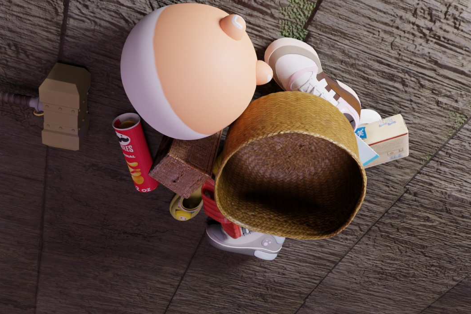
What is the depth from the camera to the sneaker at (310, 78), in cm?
93.9
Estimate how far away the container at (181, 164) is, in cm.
99.4
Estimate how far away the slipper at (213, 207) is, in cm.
115.6
